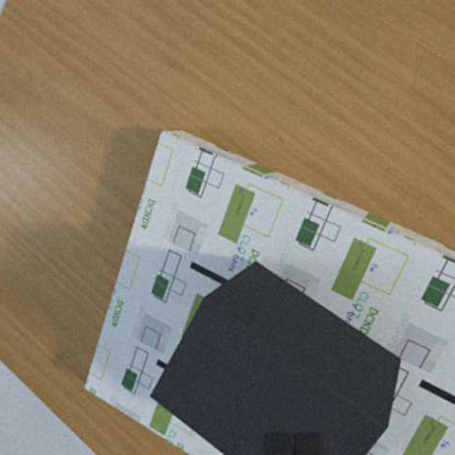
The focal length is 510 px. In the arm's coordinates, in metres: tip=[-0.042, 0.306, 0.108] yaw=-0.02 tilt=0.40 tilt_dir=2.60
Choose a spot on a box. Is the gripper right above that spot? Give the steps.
Box: pixel (277, 370)
Going straight down, the gripper lands at: (322, 386)
Error right in the picture ~ -0.015 m
Error up in the picture ~ 0.003 m
Picture right, in the arm's axes = (cos(yaw), sin(yaw)) = (cos(-0.02), sin(-0.02)) = (1.000, -0.020)
Picture up, in the arm's axes = (-sin(yaw), cos(yaw)) = (0.020, 1.000)
Move = error right * picture right + error up * picture up = -0.015 * (1.000, -0.020) + 0.003 * (0.020, 1.000) = (-0.015, 0.003) m
Target = tip + move = (-0.042, 0.306) + (-0.015, 0.003) = (-0.057, 0.309) m
Distance to move = sqrt((-0.015)**2 + 0.003**2) = 0.015 m
Lined up (within 0.02 m)? 0.015 < 0.02, so yes
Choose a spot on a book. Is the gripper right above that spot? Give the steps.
Book: pixel (350, 268)
Going straight down, the gripper lands at: (322, 386)
Error right in the picture ~ -0.001 m
Error up in the picture ~ 0.025 m
Picture right, in the arm's axes = (cos(yaw), sin(yaw)) = (cos(-0.02), sin(-0.02)) = (1.000, -0.020)
Picture up, in the arm's axes = (-sin(yaw), cos(yaw)) = (0.020, 1.000)
Move = error right * picture right + error up * picture up = -0.001 * (1.000, -0.020) + 0.025 * (0.020, 1.000) = (-0.001, 0.025) m
Target = tip + move = (-0.042, 0.306) + (-0.001, 0.025) = (-0.043, 0.331) m
Distance to move = sqrt((-0.001)**2 + 0.025**2) = 0.025 m
Lined up (within 0.02 m)? 0.025 >= 0.02, so no
